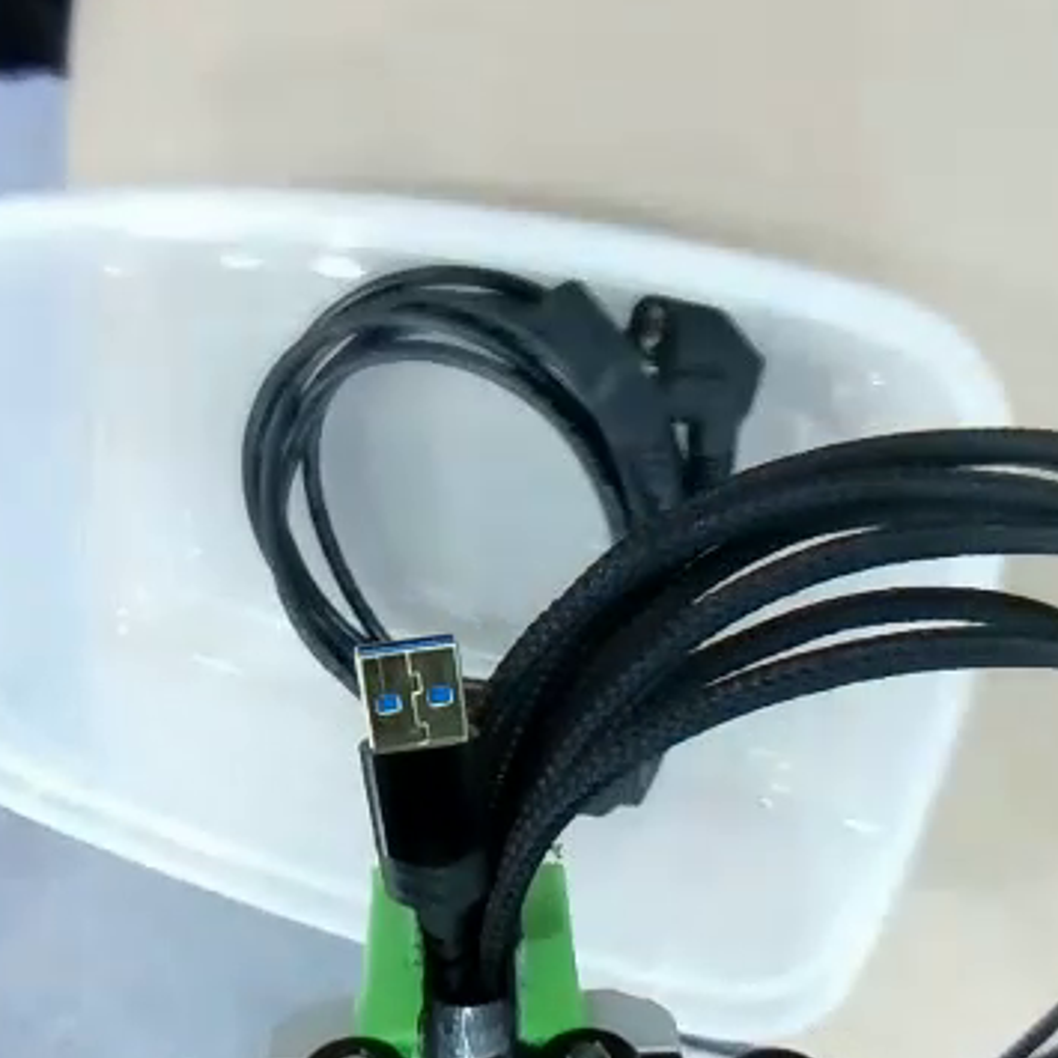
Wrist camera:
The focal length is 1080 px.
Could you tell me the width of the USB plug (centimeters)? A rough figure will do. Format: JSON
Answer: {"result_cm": 1}
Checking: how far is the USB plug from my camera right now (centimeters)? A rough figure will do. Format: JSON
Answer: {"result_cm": 12}
